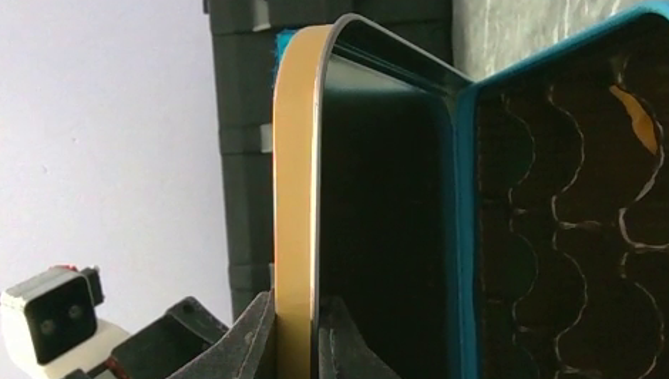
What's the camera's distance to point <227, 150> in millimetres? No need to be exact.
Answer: 533 mm
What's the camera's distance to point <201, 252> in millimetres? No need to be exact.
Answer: 741 mm
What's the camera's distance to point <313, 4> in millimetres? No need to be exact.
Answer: 503 mm
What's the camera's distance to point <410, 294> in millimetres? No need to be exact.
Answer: 202 mm
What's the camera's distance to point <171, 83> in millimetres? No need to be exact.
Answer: 731 mm
